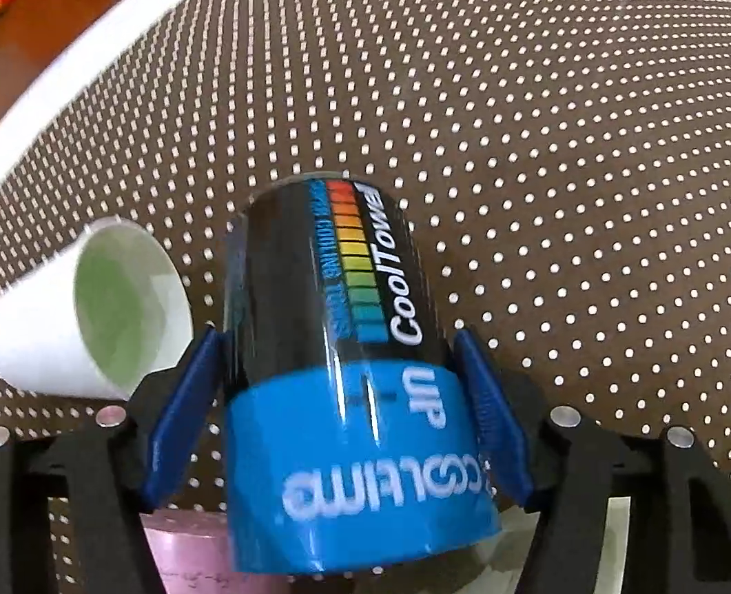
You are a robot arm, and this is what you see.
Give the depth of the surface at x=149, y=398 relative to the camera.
About 0.084m from the camera.

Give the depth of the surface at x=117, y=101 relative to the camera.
About 0.255m from the camera.

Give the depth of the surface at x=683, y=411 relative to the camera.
About 0.155m from the camera.

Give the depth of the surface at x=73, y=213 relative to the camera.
About 0.225m from the camera.

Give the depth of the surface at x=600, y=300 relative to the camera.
About 0.176m from the camera.

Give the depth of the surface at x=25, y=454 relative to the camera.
About 0.064m from the camera.

